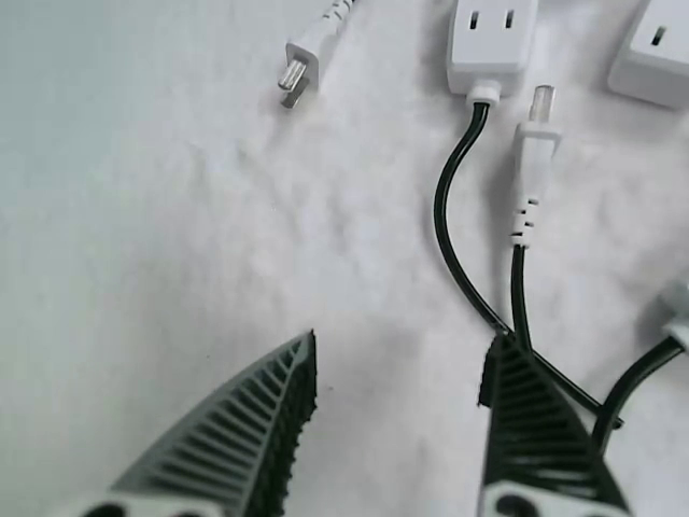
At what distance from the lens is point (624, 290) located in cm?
13.7

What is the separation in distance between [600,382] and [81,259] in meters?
0.180

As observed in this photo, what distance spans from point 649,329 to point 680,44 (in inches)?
3.08

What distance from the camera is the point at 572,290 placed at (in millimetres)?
141

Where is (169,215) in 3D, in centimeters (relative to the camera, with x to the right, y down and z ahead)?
(-6.1, -1.4, 18.2)

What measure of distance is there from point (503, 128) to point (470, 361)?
7.4 centimetres

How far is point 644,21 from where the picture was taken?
0.136 metres

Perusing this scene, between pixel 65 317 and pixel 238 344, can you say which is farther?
pixel 65 317

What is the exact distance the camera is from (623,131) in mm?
147

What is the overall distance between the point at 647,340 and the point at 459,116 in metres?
0.086

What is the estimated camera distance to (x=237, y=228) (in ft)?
0.568

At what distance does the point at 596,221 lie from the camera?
0.143 m

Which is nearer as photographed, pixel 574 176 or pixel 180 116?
pixel 574 176

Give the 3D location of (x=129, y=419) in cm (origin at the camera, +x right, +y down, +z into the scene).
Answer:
(-7.0, 5.7, 16.8)

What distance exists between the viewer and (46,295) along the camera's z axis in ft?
0.616

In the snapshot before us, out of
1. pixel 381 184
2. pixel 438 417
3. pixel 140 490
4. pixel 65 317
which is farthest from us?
pixel 65 317

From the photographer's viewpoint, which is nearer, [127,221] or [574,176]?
[574,176]

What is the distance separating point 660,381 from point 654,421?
0.035 ft

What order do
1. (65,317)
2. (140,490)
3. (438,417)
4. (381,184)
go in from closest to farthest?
(140,490), (438,417), (381,184), (65,317)

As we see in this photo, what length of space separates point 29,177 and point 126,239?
5.8 cm

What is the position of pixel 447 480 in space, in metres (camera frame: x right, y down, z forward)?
(0.032, 0.064, 0.138)

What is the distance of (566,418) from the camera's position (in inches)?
3.58

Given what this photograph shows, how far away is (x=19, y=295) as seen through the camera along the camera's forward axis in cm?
19.1
